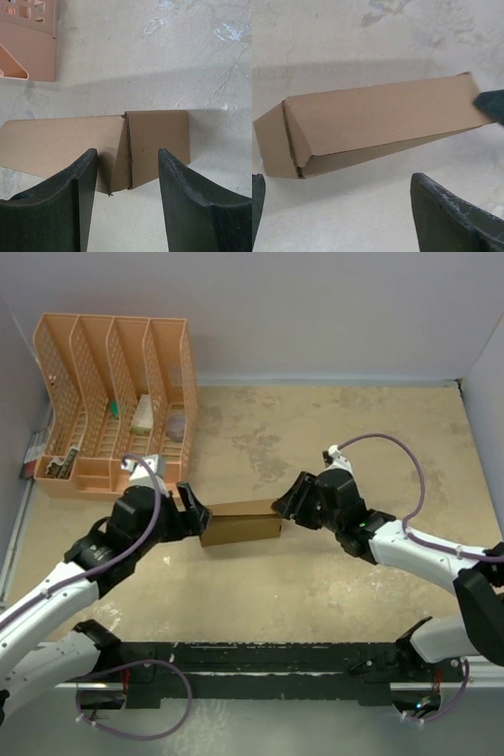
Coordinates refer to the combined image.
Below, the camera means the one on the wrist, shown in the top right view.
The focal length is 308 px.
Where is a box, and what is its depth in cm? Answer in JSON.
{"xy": [366, 126], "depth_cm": 20.8}
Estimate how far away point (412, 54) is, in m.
0.367
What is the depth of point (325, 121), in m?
0.198
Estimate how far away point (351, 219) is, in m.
0.309
